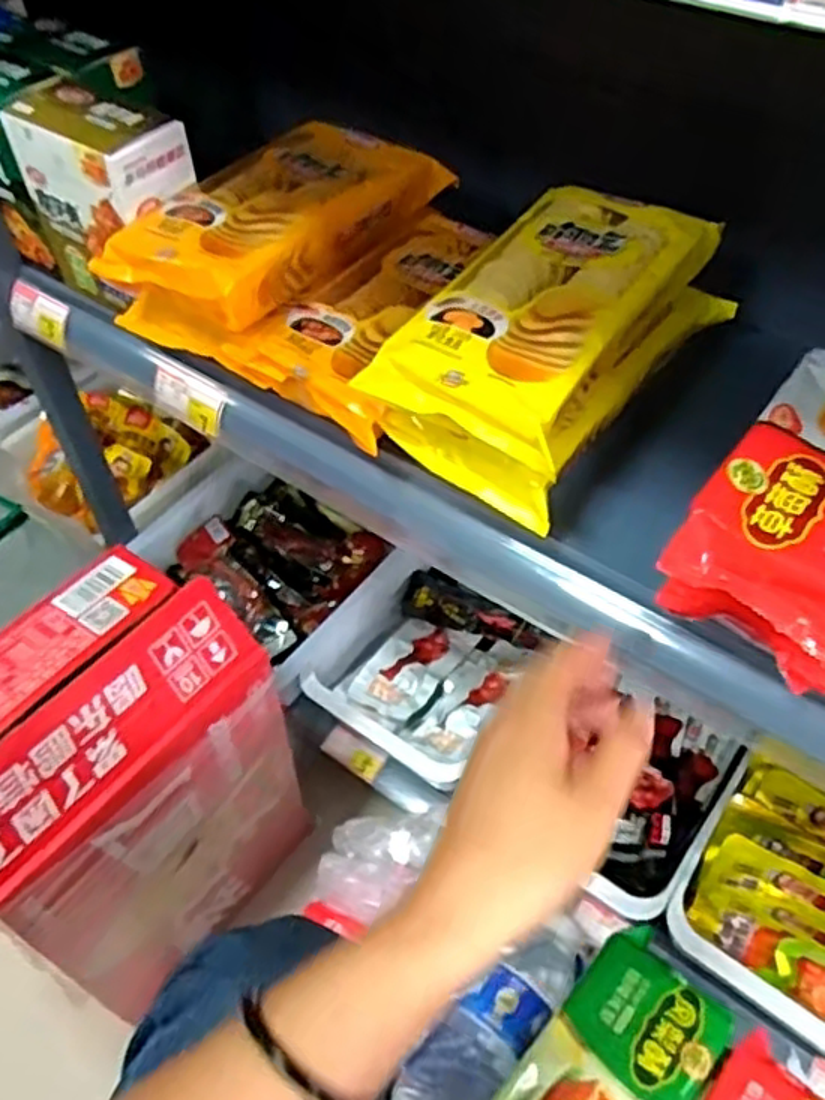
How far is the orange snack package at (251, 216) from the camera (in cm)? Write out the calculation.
Edge pixels: (91, 271), (454, 176)
True span ~ 27.2 cm
Apparent span = sqrt((454 - 91)**2 + (271 - 176)**2) = 375 px
Focal length ~ 860 px
Distance from the camera = focal length * true span / apparent span = 860 * 27.2 / 375 = 62.4 cm
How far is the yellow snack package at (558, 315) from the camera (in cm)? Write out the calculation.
Edge pixels: (354, 385), (720, 225)
True span ~ 25.1 cm
Apparent span = sqrt((720 - 354)**2 + (385 - 225)**2) = 399 px
Distance from the camera = focal length * true span / apparent span = 860 * 25.1 / 399 = 54.1 cm
